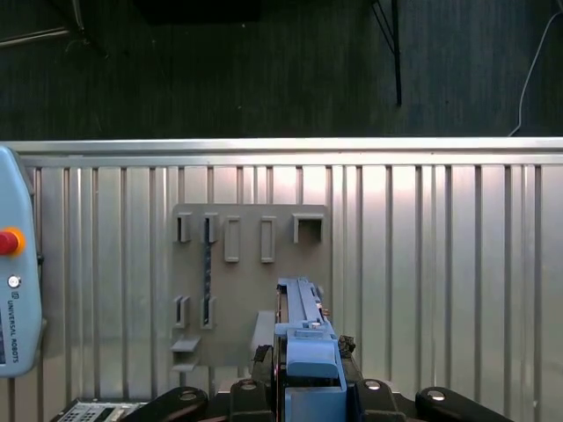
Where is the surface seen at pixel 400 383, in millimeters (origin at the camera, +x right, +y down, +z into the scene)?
(161, 228, 466)

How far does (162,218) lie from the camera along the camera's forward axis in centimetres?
46.7

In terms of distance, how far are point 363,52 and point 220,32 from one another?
1.759ft

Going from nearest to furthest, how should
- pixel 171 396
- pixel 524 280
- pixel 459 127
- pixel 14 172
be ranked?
1. pixel 171 396
2. pixel 14 172
3. pixel 524 280
4. pixel 459 127

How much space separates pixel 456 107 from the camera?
4.161 ft

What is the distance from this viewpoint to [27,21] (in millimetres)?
1315

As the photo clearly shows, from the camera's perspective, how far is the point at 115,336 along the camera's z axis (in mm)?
470

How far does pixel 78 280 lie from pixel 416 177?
1.570 ft

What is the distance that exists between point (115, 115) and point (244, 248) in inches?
43.36

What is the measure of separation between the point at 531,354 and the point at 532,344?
0.047ft

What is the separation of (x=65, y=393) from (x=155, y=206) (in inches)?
11.29

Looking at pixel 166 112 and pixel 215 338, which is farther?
pixel 166 112

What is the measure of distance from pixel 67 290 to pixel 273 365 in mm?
448

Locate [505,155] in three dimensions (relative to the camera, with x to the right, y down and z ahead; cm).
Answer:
(29.8, -8.0, 45.9)

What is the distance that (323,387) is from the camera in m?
0.118

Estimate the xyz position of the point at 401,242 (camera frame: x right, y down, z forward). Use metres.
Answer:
(0.160, 0.036, 0.464)

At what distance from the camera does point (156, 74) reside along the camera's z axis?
4.242ft

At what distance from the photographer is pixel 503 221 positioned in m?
0.461

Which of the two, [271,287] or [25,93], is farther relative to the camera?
[25,93]

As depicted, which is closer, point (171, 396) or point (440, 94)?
point (171, 396)

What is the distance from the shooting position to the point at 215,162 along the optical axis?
0.465 metres

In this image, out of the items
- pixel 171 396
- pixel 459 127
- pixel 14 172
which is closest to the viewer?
pixel 171 396

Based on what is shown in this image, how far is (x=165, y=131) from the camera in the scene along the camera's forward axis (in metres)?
1.292
